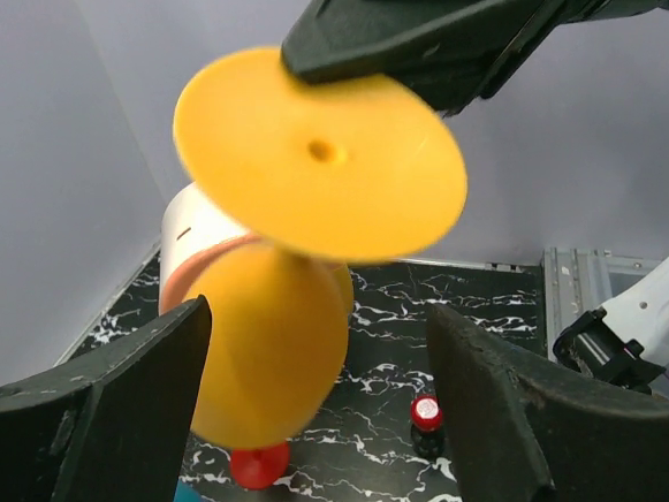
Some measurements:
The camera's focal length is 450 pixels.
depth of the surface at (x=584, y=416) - 0.06 m
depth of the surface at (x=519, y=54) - 0.17 m
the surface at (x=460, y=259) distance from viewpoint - 0.77 m
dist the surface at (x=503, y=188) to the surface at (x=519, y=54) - 0.55 m
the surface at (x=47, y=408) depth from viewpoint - 0.06 m
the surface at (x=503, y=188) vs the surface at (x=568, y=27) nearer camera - the surface at (x=568, y=27)
